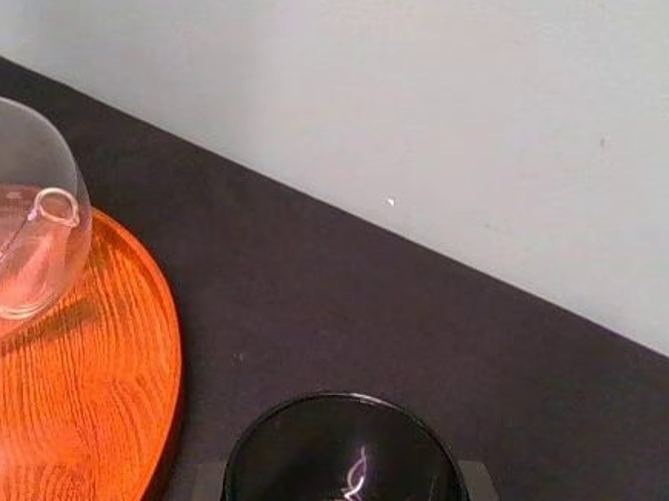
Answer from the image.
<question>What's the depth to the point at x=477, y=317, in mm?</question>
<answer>316 mm</answer>
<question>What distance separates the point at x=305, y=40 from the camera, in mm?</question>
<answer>364 mm</answer>
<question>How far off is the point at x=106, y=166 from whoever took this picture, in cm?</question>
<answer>41.5 cm</answer>
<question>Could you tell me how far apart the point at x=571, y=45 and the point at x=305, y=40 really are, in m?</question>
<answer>0.151 m</answer>
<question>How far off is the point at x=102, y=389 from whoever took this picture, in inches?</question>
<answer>9.8 in</answer>
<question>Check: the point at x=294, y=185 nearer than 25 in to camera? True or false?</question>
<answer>true</answer>
